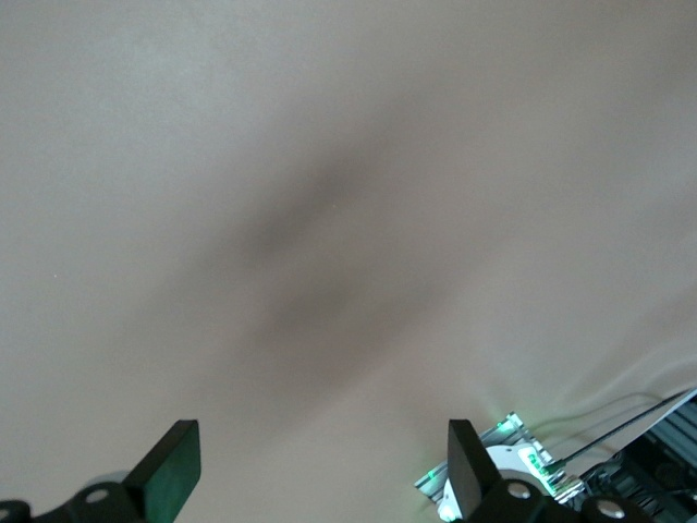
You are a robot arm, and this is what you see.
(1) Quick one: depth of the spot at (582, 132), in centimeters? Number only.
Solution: 50.1
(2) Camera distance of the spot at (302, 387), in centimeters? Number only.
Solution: 54.1
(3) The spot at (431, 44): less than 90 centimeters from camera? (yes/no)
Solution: yes
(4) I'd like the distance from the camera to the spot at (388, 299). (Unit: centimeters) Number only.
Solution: 52.3
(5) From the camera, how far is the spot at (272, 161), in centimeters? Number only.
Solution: 43.3
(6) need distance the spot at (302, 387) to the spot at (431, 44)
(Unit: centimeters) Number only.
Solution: 42.3
